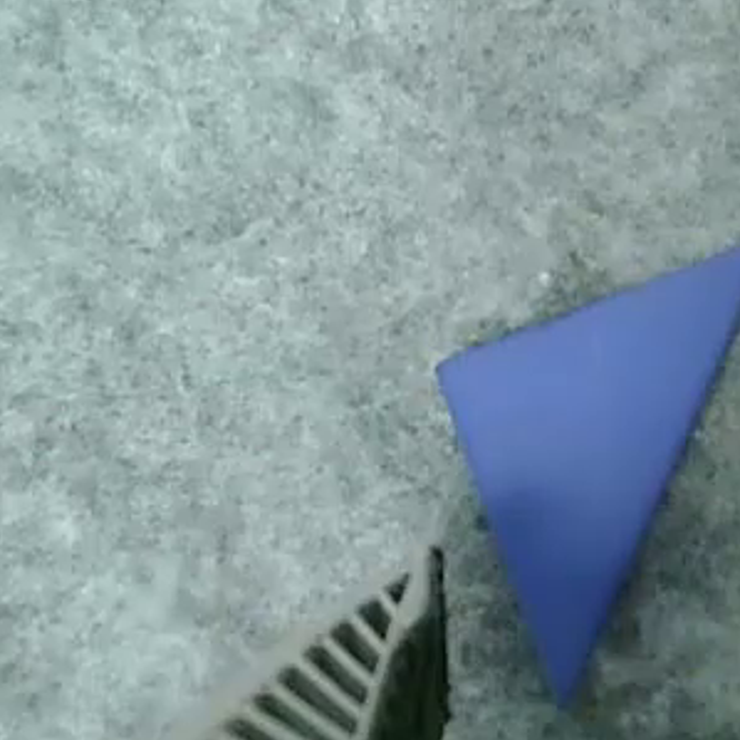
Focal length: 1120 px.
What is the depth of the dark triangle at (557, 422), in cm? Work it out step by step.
Real span: about 3.0 cm
Endpoints: (437, 368), (674, 475)
Span in pixels = sqrt((674 - 437)^2 + (475 - 368)^2) = 260 px
Distance from the camera = focal length * real span / span in pixels = 1120 * 3.0 / 260 = 12.9 cm
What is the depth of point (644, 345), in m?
0.129
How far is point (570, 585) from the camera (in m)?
0.127
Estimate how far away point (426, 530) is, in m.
0.133
